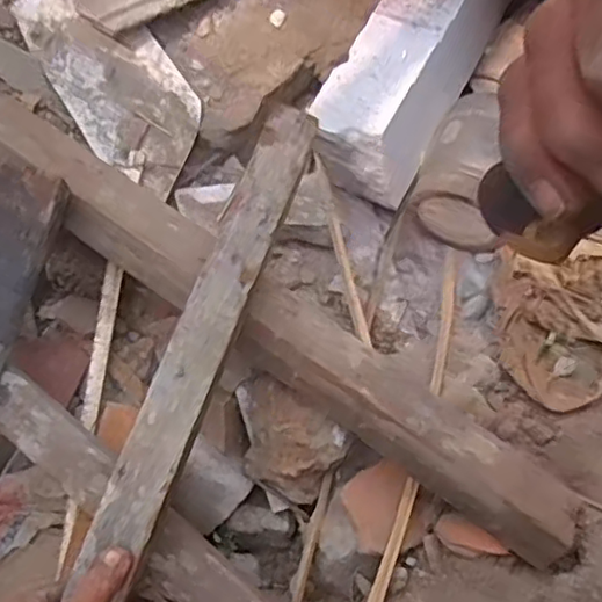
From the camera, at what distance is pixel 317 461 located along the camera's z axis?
583 millimetres

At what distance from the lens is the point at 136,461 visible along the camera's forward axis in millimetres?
466

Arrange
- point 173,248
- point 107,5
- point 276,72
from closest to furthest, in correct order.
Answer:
point 173,248, point 107,5, point 276,72

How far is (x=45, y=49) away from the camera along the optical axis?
2.139ft

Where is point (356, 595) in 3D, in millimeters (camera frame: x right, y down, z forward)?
(48, 256, 602)

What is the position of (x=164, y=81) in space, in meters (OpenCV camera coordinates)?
(-0.127, -0.203, 0.667)

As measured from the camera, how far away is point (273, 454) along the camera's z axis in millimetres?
586

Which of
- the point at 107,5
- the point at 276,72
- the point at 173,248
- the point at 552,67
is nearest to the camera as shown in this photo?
the point at 552,67

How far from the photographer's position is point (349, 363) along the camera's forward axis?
563mm

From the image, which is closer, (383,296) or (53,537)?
(53,537)

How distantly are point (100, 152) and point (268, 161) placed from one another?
207 mm

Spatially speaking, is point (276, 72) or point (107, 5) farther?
point (276, 72)

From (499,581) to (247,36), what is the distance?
0.538 m

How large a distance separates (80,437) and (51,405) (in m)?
0.035

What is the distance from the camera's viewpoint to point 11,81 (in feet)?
2.112

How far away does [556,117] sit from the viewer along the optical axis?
163 millimetres

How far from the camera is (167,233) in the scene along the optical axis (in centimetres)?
58.4

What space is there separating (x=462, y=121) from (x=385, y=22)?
111 millimetres

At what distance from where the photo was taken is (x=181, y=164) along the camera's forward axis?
669 mm

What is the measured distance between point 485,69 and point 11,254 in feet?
1.706

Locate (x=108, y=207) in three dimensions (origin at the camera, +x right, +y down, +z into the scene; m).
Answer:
(-0.157, -0.076, 0.577)

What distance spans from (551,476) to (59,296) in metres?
0.464

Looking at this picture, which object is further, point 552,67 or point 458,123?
point 458,123
